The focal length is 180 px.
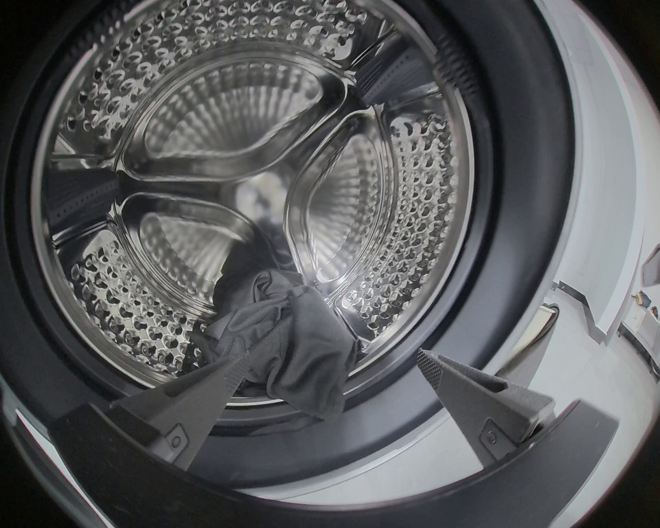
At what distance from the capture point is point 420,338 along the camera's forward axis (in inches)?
5.64

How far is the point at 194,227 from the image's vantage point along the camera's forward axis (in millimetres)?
241

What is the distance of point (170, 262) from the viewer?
24.0 cm

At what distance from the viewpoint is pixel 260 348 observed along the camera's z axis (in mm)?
150

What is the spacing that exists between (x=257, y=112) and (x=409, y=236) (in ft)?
1.036

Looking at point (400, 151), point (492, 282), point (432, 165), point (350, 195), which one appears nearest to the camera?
point (492, 282)

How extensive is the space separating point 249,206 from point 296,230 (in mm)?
84

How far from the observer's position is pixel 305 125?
225 millimetres

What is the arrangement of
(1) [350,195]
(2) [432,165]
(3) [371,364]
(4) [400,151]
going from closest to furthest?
1. (3) [371,364]
2. (2) [432,165]
3. (4) [400,151]
4. (1) [350,195]

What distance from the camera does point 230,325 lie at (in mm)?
174

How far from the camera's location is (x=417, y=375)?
12.6 centimetres

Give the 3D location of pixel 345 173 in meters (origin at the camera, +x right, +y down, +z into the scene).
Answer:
(0.028, -0.165, 0.306)

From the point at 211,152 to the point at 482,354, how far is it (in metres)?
0.365

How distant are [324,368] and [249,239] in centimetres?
22.2

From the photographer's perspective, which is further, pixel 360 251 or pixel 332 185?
pixel 360 251

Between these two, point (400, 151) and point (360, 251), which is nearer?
point (400, 151)

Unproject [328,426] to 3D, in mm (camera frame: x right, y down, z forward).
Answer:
(-1, 136, 116)

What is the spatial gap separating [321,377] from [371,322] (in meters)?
0.181

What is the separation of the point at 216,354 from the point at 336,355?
13.4 centimetres

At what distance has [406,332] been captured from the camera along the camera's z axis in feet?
0.512

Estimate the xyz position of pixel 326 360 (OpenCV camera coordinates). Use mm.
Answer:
(-3, 87, 147)

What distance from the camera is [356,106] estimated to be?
0.237 meters

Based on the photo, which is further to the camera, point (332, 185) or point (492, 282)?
point (332, 185)
